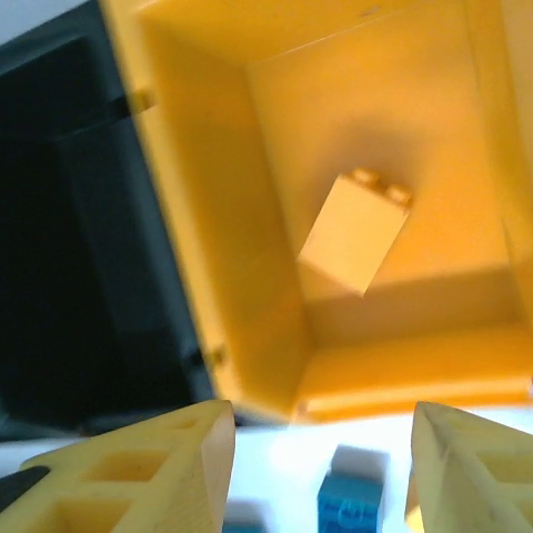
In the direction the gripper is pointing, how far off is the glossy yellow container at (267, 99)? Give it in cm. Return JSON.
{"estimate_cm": 15}

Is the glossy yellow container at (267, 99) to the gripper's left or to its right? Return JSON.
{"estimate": "left"}

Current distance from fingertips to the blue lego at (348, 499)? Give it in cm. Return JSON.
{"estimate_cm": 15}

